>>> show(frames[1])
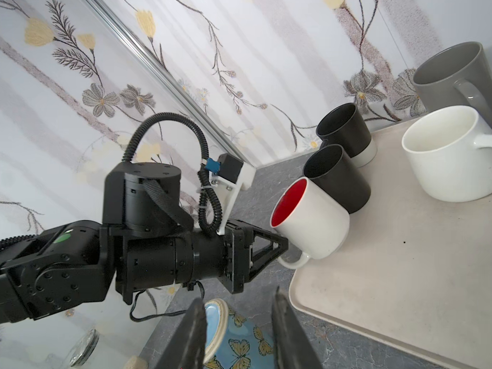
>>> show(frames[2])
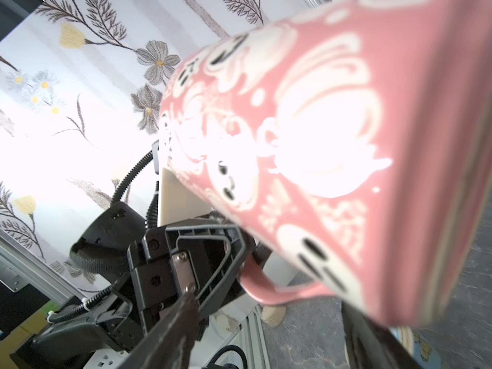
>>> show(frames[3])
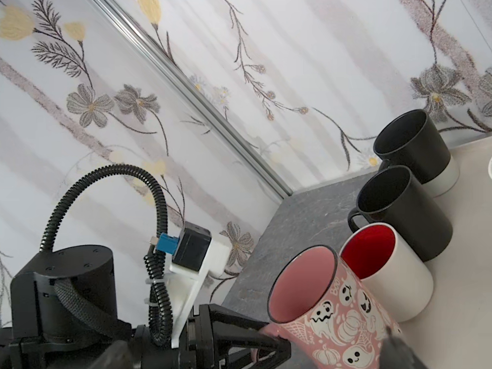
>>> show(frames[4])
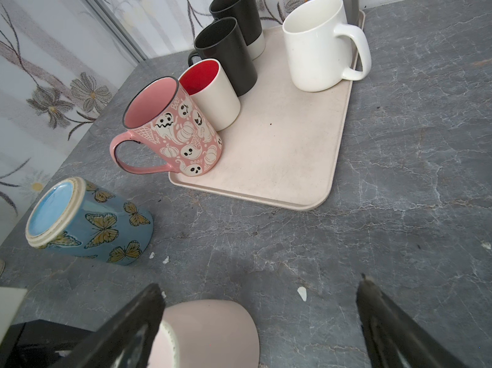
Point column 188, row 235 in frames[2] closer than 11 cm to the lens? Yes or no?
no
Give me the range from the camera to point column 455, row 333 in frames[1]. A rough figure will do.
about 25 cm
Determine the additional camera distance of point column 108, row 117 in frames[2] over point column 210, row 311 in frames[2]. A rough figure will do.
about 48 cm
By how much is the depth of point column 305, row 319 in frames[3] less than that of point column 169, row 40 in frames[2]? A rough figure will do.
32 cm
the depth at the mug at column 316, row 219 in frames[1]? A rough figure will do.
about 32 cm
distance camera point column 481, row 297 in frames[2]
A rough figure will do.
about 28 cm
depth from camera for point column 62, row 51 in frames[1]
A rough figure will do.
about 65 cm
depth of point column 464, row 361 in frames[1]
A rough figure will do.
about 24 cm
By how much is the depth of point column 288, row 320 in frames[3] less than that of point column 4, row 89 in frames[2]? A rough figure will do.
26 cm
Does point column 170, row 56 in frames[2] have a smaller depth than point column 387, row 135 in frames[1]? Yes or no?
no
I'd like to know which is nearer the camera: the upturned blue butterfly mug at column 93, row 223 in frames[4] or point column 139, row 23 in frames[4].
the upturned blue butterfly mug at column 93, row 223 in frames[4]
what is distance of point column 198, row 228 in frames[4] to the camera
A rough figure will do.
about 30 cm
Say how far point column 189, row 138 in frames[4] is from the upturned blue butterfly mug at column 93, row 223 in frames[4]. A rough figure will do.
about 15 cm
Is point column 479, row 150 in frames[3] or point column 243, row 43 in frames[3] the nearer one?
point column 479, row 150 in frames[3]
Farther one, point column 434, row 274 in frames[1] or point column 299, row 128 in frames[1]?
point column 299, row 128 in frames[1]
